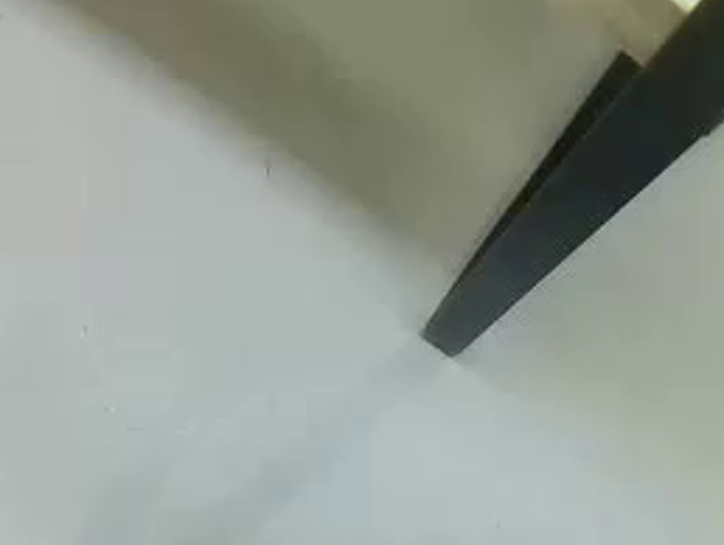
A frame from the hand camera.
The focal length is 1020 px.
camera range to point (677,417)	0.265 m
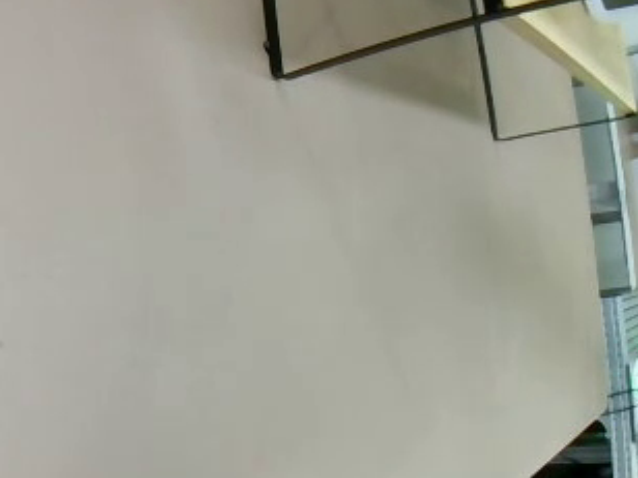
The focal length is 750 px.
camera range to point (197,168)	0.414 m
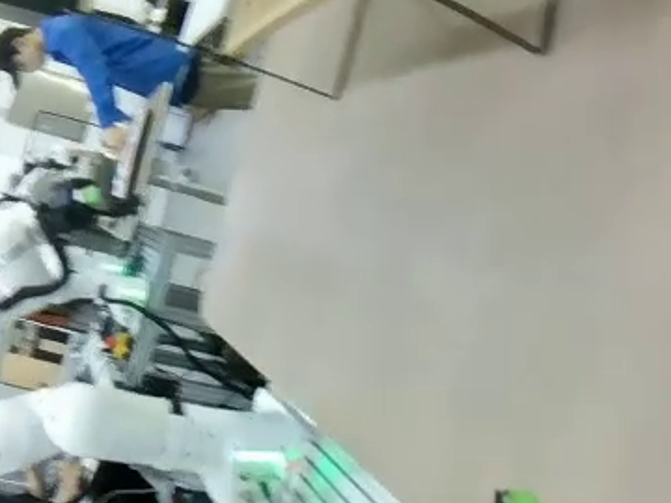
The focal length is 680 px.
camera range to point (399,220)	0.653 m
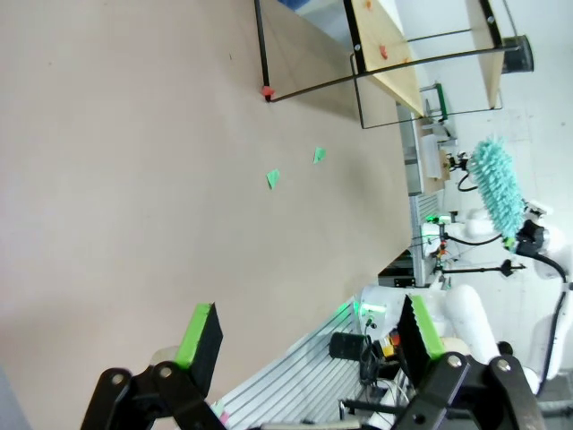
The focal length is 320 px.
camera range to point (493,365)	0.083 m
